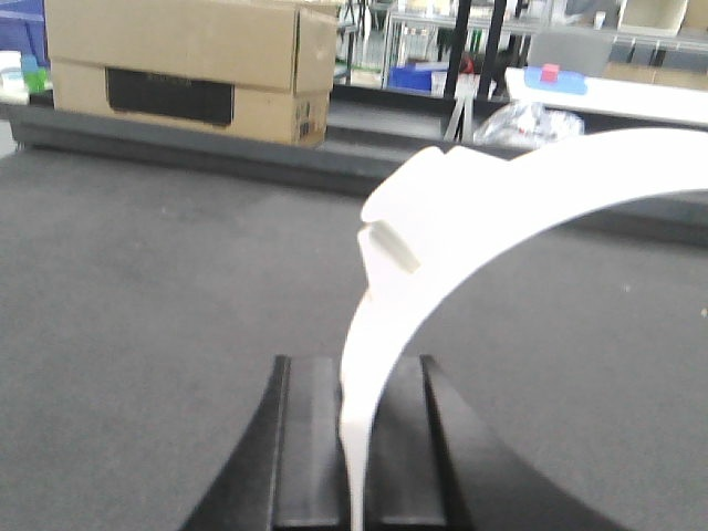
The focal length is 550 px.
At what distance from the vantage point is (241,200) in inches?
35.57

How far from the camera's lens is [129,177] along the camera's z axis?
0.95 m

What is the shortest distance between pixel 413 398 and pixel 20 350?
0.58m

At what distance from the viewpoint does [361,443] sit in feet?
0.28

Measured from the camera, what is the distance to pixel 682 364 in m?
0.61

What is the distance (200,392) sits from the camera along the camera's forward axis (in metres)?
0.52

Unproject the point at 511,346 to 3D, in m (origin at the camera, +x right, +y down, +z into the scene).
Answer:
(0.178, 0.112, 0.617)

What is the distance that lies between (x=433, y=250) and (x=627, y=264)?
2.636 ft

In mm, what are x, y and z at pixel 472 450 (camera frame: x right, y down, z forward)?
(17, 30, 80)

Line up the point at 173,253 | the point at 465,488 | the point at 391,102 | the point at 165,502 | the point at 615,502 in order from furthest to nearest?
the point at 391,102
the point at 173,253
the point at 615,502
the point at 165,502
the point at 465,488

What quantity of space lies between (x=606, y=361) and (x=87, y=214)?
2.404 ft

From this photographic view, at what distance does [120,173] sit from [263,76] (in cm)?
30.8

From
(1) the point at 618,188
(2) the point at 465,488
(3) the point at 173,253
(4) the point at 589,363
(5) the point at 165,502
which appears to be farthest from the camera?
(3) the point at 173,253

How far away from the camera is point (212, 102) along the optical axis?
954 mm

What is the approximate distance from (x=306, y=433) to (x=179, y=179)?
93.0cm

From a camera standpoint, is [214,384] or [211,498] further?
[214,384]

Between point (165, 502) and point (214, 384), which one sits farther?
point (214, 384)

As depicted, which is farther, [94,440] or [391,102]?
[391,102]

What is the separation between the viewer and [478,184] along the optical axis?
100 mm

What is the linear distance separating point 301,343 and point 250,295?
0.11 meters

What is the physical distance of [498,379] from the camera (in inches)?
22.37

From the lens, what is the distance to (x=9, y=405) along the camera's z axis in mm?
488

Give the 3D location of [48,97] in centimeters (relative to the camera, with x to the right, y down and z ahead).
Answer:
(-77.9, -38.1, 140.3)
